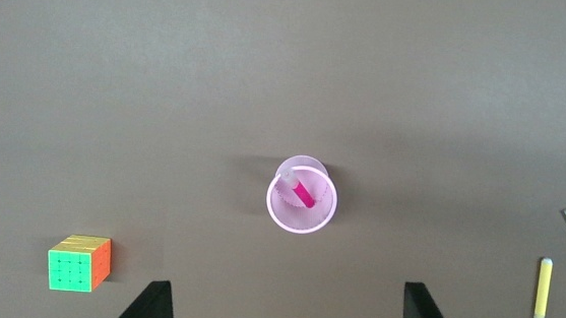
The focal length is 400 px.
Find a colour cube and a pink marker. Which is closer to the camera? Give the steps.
Colour cube: pixel (80, 260), depth ≈ 54.7 cm
Pink marker: pixel (288, 176), depth ≈ 49.0 cm
Comparison: 49.0 < 54.7
Answer: pink marker
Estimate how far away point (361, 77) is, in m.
0.57
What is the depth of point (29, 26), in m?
0.55
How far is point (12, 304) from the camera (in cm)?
61.5
